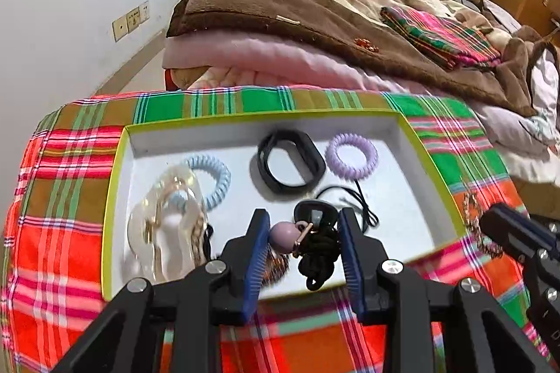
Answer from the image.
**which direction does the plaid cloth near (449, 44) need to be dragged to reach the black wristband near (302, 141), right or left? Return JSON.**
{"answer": "left"}

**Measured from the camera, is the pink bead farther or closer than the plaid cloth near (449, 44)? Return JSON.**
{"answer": "closer"}

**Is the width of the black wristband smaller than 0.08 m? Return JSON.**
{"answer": true}

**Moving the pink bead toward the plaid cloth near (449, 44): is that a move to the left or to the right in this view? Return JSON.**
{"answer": "right"}

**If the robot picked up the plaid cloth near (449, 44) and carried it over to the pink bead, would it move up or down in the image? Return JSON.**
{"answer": "down"}

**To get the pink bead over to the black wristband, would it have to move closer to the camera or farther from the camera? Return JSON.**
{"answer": "farther"}

